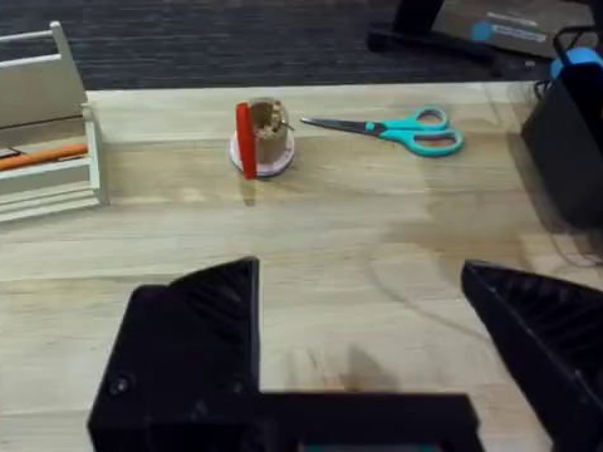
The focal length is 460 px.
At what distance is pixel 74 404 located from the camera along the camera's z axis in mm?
425

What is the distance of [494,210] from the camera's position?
0.581m

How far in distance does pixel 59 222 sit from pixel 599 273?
0.625 metres

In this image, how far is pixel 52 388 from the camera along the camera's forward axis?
0.428 metres

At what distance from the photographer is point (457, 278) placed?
533mm

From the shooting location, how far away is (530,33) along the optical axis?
6.143 feet

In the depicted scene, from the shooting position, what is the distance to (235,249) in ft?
1.697

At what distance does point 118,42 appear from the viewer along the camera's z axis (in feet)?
5.884

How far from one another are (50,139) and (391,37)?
5.123 feet

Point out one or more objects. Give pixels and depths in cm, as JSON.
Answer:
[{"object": "pale wooden open box", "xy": [0, 132], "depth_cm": 51.1}]

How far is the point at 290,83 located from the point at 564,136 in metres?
1.389

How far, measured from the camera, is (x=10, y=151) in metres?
0.530

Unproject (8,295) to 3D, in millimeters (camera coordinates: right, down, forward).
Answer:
(-314, 75, 463)

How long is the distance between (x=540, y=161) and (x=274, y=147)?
31.2cm

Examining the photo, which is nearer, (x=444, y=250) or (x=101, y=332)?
(x=101, y=332)

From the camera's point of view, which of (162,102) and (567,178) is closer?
(567,178)

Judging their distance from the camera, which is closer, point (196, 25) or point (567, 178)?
point (567, 178)

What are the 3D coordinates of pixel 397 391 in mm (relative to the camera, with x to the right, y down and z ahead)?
(96, 166, 470)
